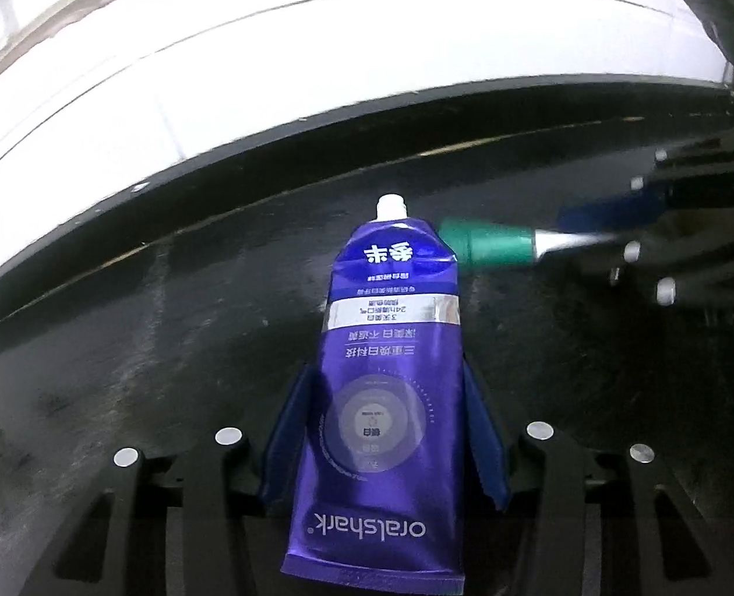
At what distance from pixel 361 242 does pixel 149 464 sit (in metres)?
0.105

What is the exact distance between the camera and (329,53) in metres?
0.170

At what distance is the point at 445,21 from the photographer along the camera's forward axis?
166mm

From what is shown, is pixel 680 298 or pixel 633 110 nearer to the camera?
pixel 680 298

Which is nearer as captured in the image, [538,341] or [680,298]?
[680,298]

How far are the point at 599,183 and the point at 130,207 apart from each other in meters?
0.305

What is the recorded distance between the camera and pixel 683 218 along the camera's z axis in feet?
0.529

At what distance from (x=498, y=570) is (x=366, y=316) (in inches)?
4.06

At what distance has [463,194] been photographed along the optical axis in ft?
0.641

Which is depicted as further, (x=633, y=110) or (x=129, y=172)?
(x=633, y=110)

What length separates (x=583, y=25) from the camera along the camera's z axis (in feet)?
0.570

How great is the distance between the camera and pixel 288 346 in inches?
6.08

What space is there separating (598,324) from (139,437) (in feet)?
0.714

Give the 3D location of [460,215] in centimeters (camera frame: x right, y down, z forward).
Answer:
(5.1, -4.4, 18.6)

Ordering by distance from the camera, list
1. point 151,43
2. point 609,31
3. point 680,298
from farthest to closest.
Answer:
point 609,31, point 151,43, point 680,298

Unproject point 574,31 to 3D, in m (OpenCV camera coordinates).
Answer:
(0.155, -0.197, 0.178)

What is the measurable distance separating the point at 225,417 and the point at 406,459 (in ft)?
0.275

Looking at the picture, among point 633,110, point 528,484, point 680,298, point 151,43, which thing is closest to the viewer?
point 528,484

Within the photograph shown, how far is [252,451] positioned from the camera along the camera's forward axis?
7.7 cm

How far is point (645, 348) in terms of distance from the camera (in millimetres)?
125

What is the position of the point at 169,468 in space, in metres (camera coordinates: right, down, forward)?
(-0.047, 0.041, 0.069)

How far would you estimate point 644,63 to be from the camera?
0.666 ft

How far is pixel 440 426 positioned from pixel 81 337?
0.218m
